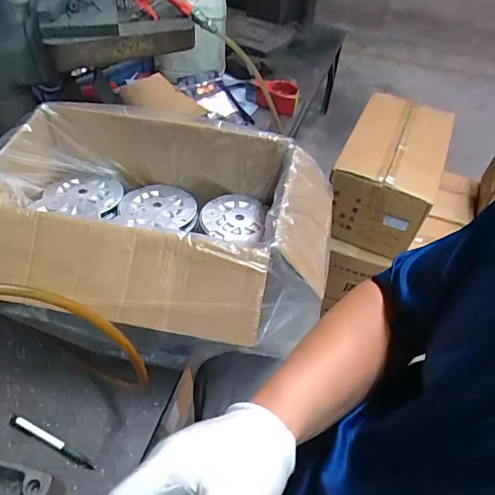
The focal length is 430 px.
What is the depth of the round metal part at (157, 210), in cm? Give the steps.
Opposite edges: (119, 204), (198, 214)
Physical size ~ 14.3 cm
Size in the image = sqrt((198 - 119)**2 + (214 - 204)**2) = 80 px
Depth = focal length * physical size / size in the image = 430 * 14.3 / 80 = 76.9 cm
